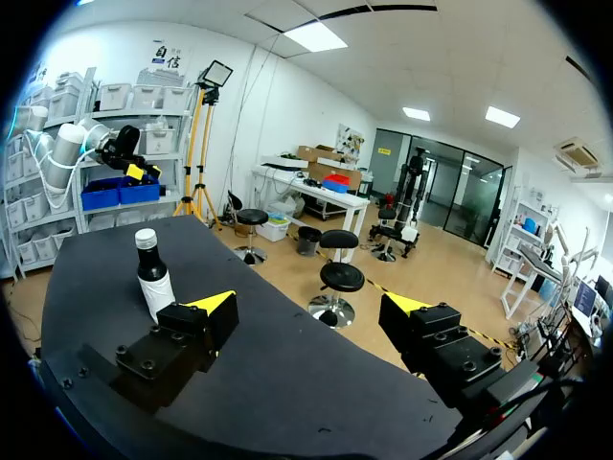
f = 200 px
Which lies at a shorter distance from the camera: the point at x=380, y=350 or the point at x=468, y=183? the point at x=380, y=350
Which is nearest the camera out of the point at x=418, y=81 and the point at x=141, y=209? the point at x=141, y=209
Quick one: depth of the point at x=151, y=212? about 1.59 m
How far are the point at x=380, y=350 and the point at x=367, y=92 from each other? about 4.11 m
